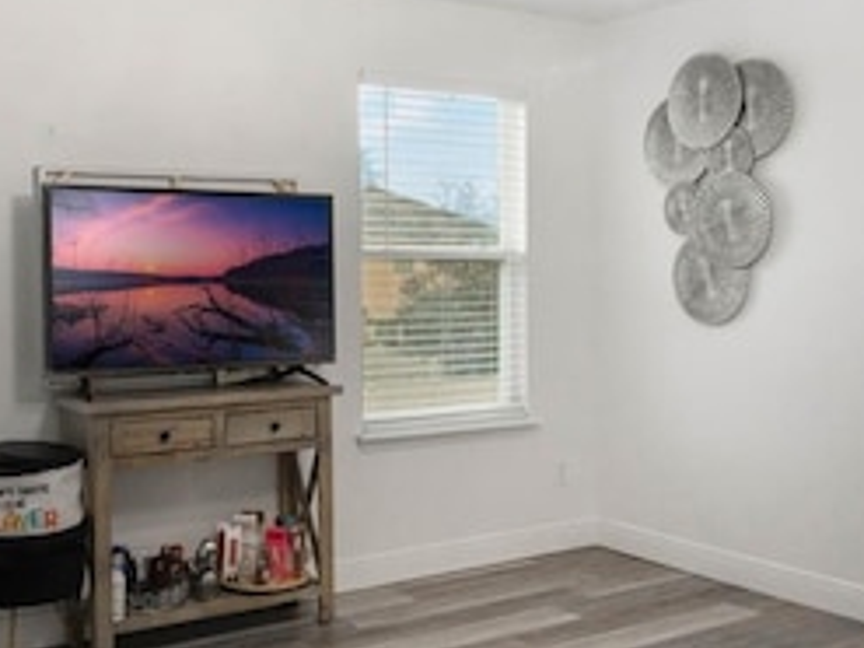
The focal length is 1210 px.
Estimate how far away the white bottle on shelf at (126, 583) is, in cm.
424.4
